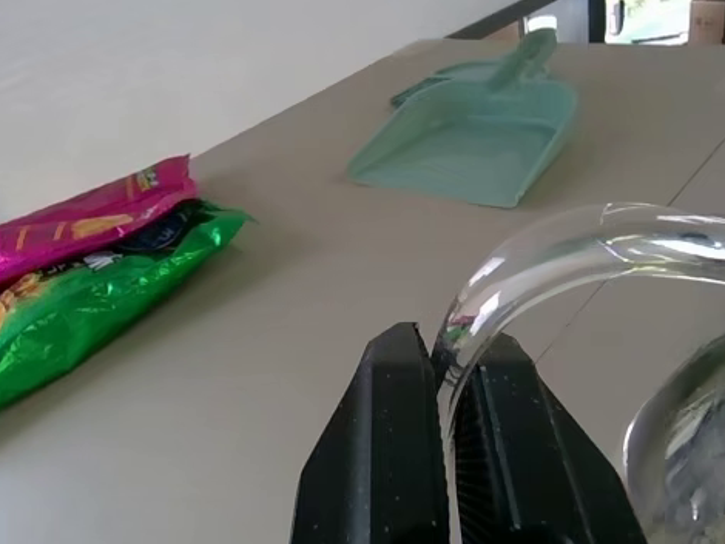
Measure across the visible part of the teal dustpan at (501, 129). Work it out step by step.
Physical span: about 14.7 cm
Edges: (392, 187), (574, 92)
Apparent span = sqrt((574 - 392)^2 + (187 - 92)^2) = 205 px
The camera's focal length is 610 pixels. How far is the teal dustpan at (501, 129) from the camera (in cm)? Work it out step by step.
Depth = focal length * physical span / apparent span = 610 * 14.7 / 205 = 43.7 cm
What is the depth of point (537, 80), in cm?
45.5
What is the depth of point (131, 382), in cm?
30.6
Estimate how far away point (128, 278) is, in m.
0.341
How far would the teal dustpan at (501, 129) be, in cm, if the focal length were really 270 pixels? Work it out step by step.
Depth = focal length * physical span / apparent span = 270 * 14.7 / 205 = 19.4 cm
